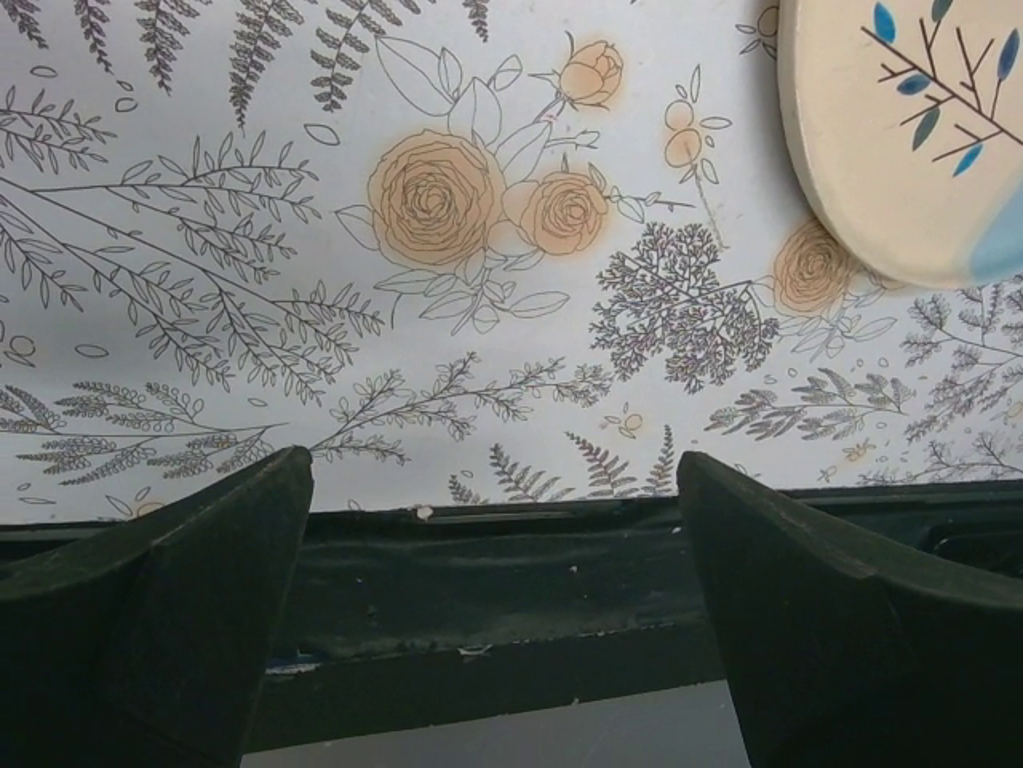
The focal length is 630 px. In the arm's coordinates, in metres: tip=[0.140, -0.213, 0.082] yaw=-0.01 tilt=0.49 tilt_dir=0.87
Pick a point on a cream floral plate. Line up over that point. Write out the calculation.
Cream floral plate: at (900, 88)
Going straight down, the gripper lands at: (429, 349)
Gap right in the image ≈ 0.153 m
Gap up in the image ≈ 0.077 m
Image right, in the arm's axes = (cos(yaw), sin(yaw)) = (cos(-0.01), sin(-0.01)) = (1.000, -0.010)
Image up, in the arm's axes = (-sin(yaw), cos(yaw)) = (0.010, 1.000)
Move = gap right × image right + gap up × image up = 0.153 × (1.000, -0.010) + 0.077 × (0.010, 1.000) = (0.154, 0.075) m
Goal = tip + move = (0.140, -0.213) + (0.154, 0.075) = (0.294, -0.138) m
Length of the move = √(0.154² + 0.075²) = 0.171 m
Lined up already (within 0.02 m)? 0.171 ≥ 0.02, so no
